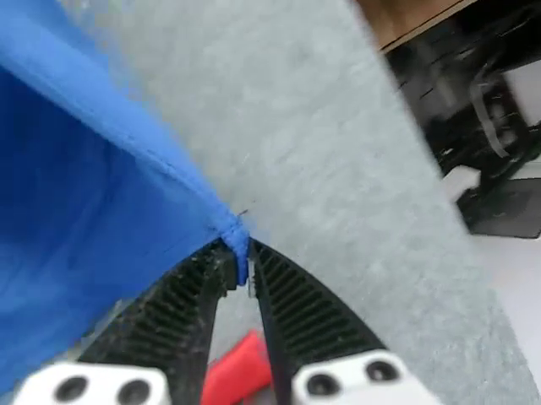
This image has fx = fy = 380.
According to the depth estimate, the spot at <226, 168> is 27.0 cm from the camera.
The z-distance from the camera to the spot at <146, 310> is 9.6 cm.
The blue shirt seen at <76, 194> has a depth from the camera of 21.2 cm.
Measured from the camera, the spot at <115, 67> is 24.3 cm away.
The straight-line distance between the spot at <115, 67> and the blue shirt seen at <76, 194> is 8.6 cm.
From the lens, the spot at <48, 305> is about 21.3 cm away.
